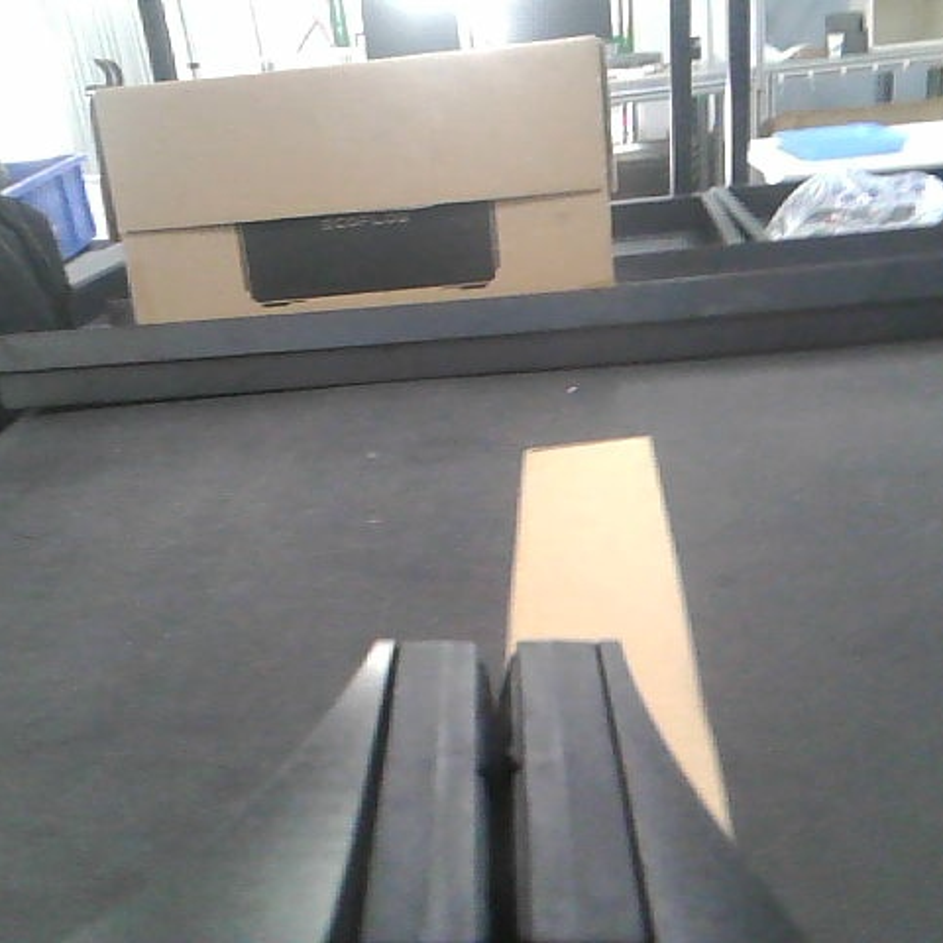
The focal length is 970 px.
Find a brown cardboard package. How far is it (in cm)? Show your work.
Location: (498, 128)
Opposite edges: (116, 212), (605, 160)
Size in pixels = √((605 − 116)² + (212 − 160)²) = 492 px
Real size ≈ 47.0 cm
Distance = focal length × real size / size in pixels = 970 × 47.0 / 492 = 92.7 cm
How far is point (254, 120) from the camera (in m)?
0.907
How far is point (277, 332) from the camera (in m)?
0.956
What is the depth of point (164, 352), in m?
0.971
